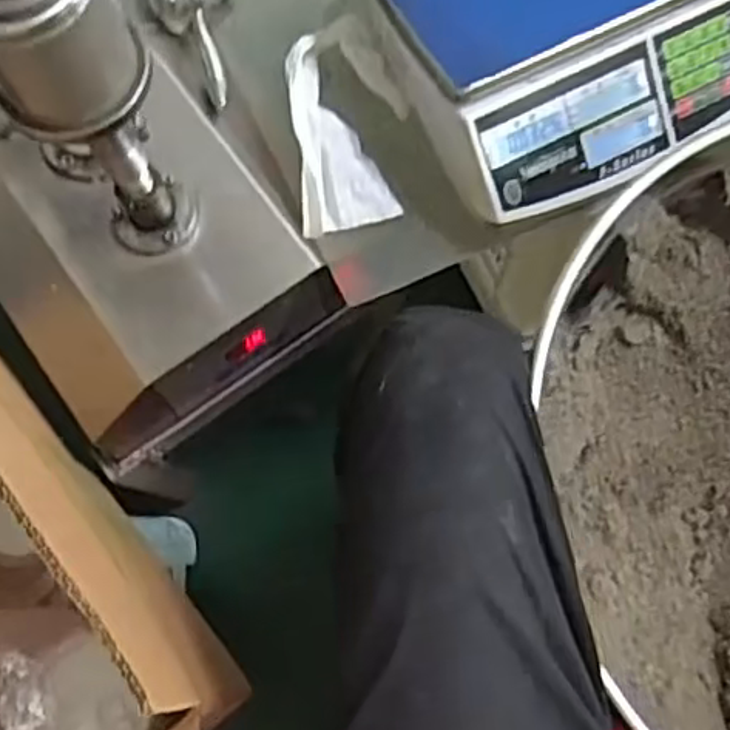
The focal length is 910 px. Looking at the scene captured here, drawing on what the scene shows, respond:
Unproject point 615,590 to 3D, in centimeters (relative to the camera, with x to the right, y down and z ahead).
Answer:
(20.8, 18.8, 75.9)

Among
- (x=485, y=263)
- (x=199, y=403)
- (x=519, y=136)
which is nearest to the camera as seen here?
(x=519, y=136)

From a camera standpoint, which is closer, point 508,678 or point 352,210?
point 508,678

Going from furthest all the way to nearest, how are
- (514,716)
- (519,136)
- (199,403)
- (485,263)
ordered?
(485,263) > (199,403) > (519,136) > (514,716)

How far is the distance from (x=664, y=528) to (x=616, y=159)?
0.306 m

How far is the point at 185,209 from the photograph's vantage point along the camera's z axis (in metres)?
0.773

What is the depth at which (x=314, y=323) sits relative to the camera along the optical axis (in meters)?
0.847

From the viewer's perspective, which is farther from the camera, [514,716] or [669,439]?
[669,439]

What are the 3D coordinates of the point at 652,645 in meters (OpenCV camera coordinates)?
(0.233, 0.228, 0.740)

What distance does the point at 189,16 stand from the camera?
2.740ft

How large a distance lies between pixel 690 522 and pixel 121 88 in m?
0.549

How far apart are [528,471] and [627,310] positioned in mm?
265

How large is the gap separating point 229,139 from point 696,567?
0.549 metres

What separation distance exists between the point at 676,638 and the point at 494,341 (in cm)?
36.0

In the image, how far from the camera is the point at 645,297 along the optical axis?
2.371ft

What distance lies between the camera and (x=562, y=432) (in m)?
0.715

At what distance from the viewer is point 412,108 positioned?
2.587 ft

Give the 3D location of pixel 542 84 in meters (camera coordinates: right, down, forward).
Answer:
(0.137, -0.217, 0.702)

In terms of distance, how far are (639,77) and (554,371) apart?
0.799 ft

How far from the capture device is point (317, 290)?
0.825 meters

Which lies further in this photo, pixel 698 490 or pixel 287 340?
pixel 287 340

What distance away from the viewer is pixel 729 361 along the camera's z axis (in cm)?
73.5

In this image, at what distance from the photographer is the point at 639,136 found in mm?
738
